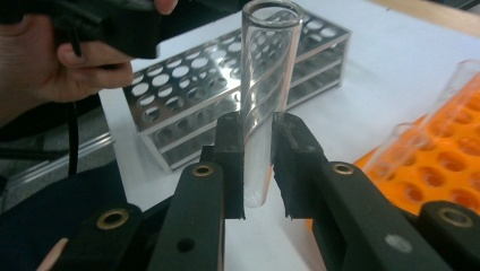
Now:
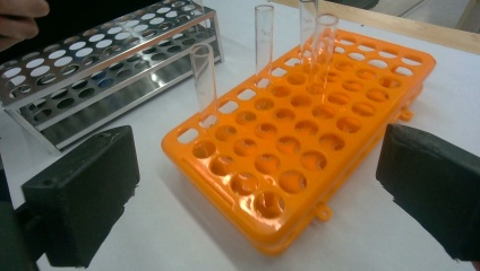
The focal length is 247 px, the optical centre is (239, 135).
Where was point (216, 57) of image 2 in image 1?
[335, 80]
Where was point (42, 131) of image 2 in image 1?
[163, 153]
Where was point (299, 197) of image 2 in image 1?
out of view
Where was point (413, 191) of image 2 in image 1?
on the gripper
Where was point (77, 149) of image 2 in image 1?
on the gripper
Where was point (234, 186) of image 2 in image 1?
out of view
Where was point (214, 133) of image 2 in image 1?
hidden
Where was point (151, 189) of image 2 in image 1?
[272, 241]
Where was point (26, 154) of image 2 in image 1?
[140, 166]
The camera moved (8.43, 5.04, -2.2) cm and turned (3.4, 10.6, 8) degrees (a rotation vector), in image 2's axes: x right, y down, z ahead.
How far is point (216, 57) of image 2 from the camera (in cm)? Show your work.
Same point in image 1: (335, 80)
Lens distortion: small
Corrected for the turn = (335, 80) rotated by (-3.4, -10.6, -8) degrees = (278, 89)
Parallax in x = 278 - 216 = 62 px
Pixels from centre = 278 - 239 = 39 px
Depth = (focal length · move right - pixels from centre · move ahead) / parallax = (247 · 8.43 - 39 · (-2.2)) / 62 = (2082.21 - (-85.8)) / 62 = 2168.01 / 62 = 35.0 cm
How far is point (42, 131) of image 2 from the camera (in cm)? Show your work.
Same point in image 1: (163, 153)
Lens distortion: small
Corrected for the turn = (163, 153) rotated by (-3.4, -10.6, -8) degrees = (113, 185)
Parallax in x = 113 - 42 = 71 px
Pixels from centre = 113 - 239 = -126 px
Depth = (focal length · move right - pixels from centre · move ahead) / parallax = (247 · 8.43 - (-126) · (-2.2)) / 71 = (2082.21 - 277.2) / 71 = 1805.01 / 71 = 25.4 cm
